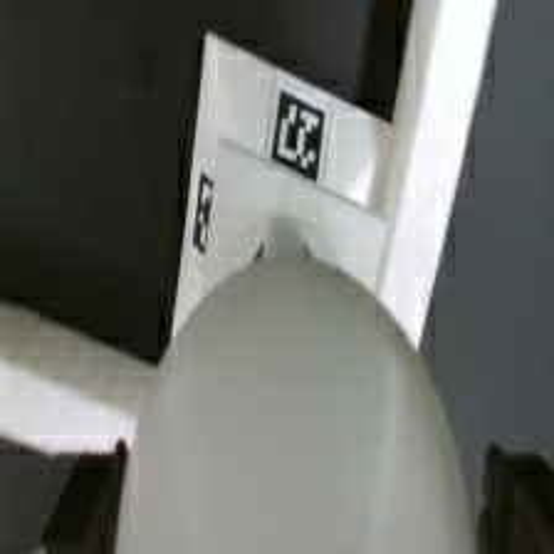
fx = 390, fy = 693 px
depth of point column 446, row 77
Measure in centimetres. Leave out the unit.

15.2

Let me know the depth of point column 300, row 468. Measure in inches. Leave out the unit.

2.4

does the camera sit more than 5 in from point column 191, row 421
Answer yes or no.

no

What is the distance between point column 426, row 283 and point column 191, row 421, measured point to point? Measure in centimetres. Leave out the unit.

12.8

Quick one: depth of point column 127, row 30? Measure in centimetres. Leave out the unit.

17.5

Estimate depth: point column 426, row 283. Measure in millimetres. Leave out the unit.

165

